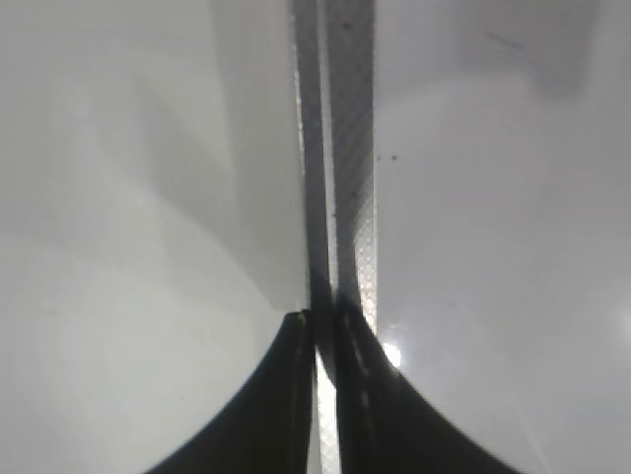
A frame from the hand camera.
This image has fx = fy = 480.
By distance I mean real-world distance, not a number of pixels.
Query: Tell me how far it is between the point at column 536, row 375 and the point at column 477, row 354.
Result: distance from the point at column 536, row 375 to the point at column 477, row 354 is roughly 2.1 centimeters
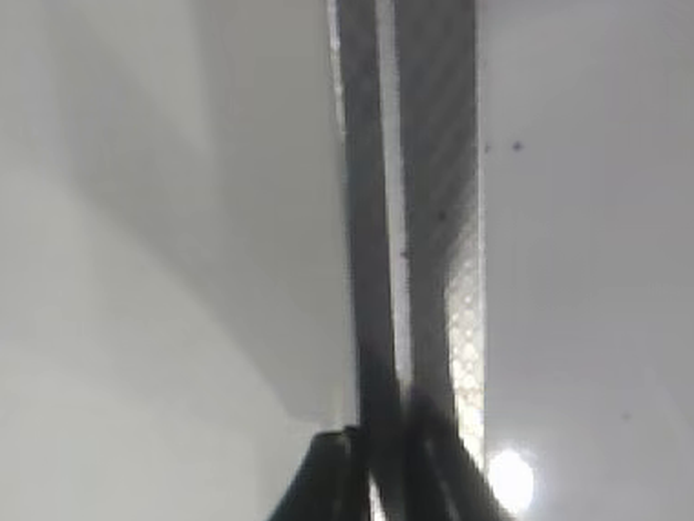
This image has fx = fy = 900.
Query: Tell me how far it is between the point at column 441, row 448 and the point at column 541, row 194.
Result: distance from the point at column 441, row 448 to the point at column 541, row 194 is roughly 3.7 centimeters
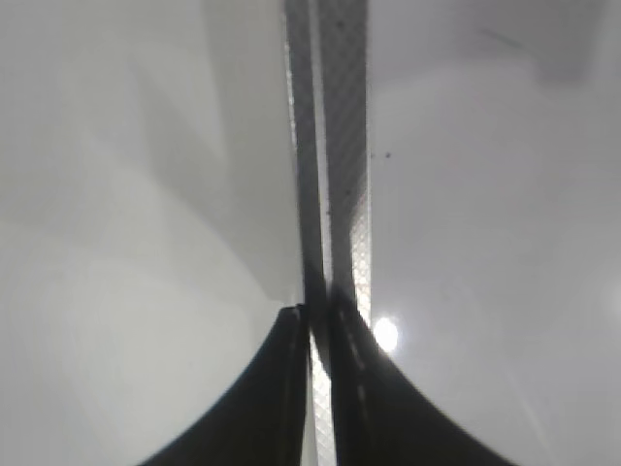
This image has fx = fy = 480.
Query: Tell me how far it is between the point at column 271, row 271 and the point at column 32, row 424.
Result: distance from the point at column 271, row 271 to the point at column 32, row 424 is roughly 9.2 centimeters
